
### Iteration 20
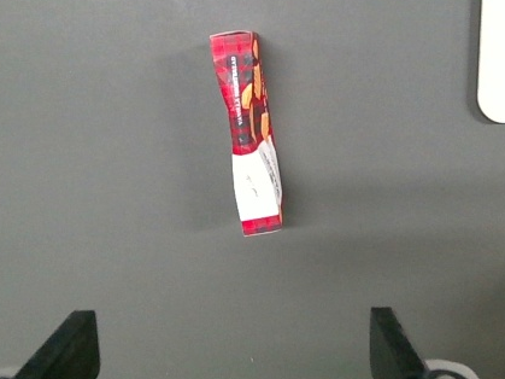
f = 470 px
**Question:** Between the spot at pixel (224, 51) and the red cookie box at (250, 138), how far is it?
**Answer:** 0.090 m

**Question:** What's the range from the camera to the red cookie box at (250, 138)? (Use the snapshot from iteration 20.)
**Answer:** 0.479 m


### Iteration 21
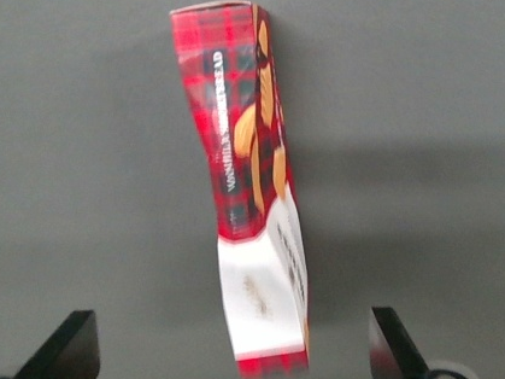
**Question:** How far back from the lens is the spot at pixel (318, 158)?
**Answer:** 0.341 m

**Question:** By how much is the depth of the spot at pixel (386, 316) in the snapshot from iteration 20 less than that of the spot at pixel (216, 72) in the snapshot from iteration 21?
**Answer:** 0.082 m


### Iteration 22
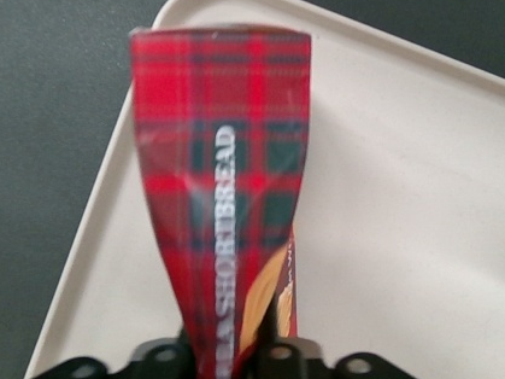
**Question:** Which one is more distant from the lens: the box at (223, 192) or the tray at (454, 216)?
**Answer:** the tray

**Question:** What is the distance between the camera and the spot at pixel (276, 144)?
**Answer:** 0.102 m

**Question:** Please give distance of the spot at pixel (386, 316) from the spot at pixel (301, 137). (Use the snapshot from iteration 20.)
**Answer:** 0.451 m

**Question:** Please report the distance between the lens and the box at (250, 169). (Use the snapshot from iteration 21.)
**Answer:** 0.241 m

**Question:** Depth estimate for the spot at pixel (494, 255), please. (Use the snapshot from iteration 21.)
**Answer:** 0.354 m

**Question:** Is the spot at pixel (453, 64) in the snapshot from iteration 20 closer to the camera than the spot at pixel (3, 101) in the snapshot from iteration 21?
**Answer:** no

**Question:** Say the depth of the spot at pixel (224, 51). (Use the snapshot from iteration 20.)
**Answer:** 0.448 m

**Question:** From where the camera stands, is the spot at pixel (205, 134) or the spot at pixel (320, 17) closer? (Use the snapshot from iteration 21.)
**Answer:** the spot at pixel (205, 134)

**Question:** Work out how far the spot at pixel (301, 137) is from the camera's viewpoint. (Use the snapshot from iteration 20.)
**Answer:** 0.576 m

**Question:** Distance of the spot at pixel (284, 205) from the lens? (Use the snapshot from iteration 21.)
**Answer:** 0.312 m

